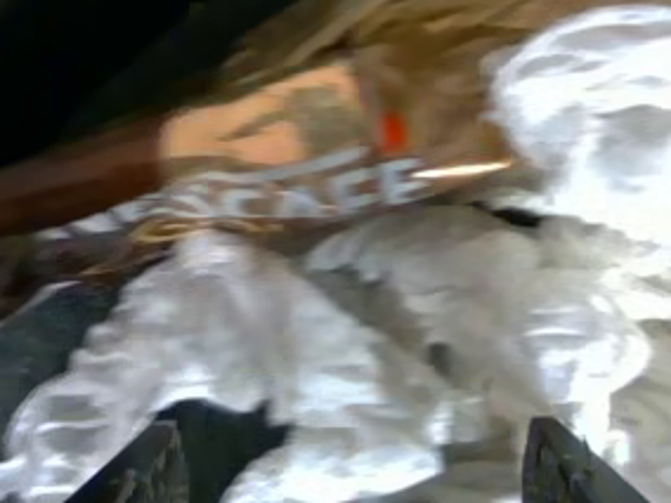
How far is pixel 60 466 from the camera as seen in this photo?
0.118 meters

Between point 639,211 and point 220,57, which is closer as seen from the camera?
point 639,211

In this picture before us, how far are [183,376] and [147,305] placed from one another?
0.011 meters

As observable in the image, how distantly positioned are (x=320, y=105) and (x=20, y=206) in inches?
1.43

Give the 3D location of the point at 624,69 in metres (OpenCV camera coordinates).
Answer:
(0.035, -0.022, 0.090)

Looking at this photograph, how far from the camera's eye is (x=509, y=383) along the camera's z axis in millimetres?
105

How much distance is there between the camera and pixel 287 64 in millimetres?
102

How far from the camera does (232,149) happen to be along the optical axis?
0.298 ft

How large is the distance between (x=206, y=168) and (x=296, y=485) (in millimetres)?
45

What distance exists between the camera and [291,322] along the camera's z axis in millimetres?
105

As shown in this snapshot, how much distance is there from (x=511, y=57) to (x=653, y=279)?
0.037 meters

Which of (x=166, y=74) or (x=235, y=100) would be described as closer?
(x=235, y=100)

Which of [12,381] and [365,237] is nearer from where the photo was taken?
[365,237]

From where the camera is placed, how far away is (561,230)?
4.04 inches

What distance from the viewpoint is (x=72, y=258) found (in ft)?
0.318

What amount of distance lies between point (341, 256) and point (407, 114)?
0.072 ft

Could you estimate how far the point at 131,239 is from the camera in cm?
9.8

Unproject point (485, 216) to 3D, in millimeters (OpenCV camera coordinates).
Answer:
(20, -5, 103)

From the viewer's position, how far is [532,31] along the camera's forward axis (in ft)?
0.307

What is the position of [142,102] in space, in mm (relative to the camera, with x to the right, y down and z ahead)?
(-29, -22, 115)
